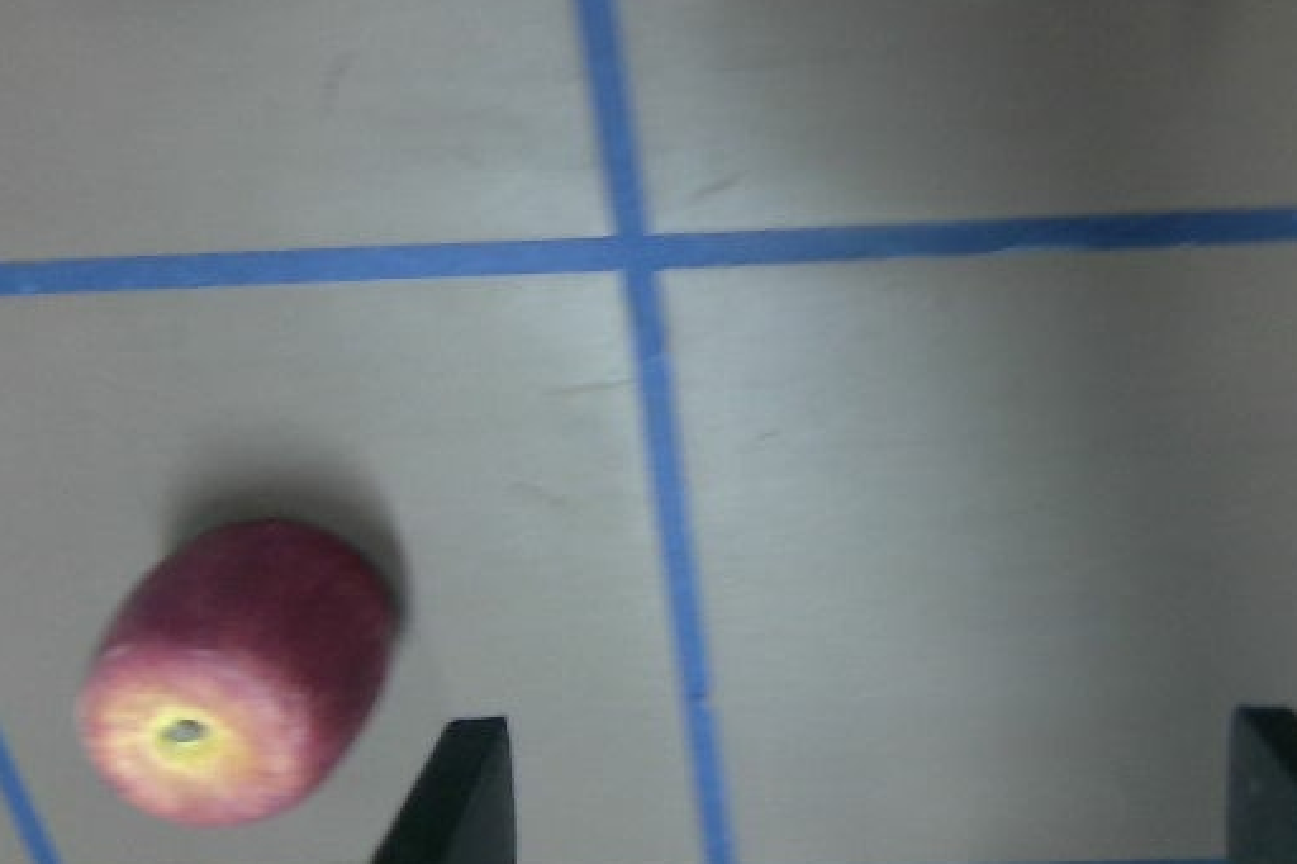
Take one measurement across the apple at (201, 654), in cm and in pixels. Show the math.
Physical span ≈ 7.1 cm
Edge pixels: (119, 613), (355, 731)
Span in the image = √((355 − 119)² + (731 − 613)²) = 264 px
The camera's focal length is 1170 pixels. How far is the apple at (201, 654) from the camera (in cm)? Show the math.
Depth = focal length × physical span / span in the image = 1170 × 7.1 / 264 = 31.5 cm
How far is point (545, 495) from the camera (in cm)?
34.9
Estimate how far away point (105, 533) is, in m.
0.358
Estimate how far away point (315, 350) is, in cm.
33.0
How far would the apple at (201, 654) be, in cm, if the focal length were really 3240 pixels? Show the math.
Depth = focal length × physical span / span in the image = 3240 × 7.1 / 264 = 87.1 cm
